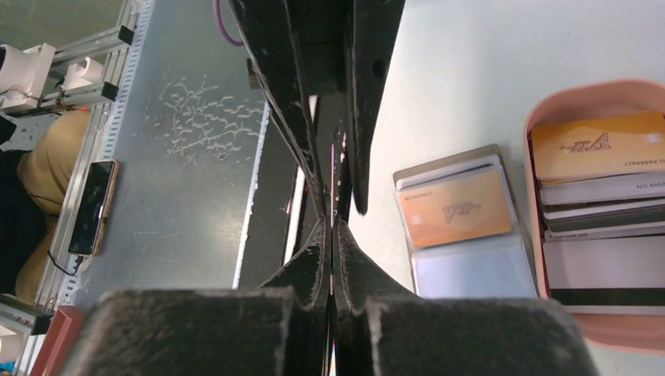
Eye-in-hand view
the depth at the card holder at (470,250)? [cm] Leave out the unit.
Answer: 29.7
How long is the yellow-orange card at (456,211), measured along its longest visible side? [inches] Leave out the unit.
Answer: 3.5
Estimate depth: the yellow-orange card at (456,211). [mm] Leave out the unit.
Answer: 302
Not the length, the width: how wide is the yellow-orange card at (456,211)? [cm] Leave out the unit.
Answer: 5.5
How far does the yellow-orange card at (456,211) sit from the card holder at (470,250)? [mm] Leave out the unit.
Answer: 36
